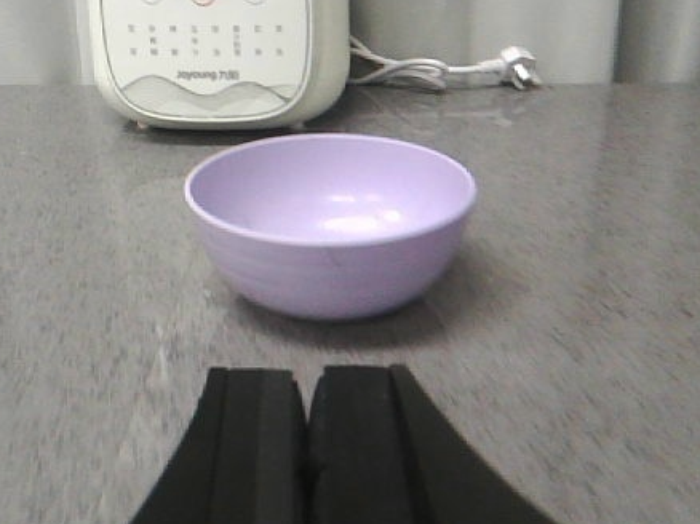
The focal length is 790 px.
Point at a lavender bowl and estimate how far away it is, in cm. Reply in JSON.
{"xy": [323, 224], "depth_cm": 41.6}
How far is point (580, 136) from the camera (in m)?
0.61
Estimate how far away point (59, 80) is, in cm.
77.7
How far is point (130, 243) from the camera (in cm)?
44.3
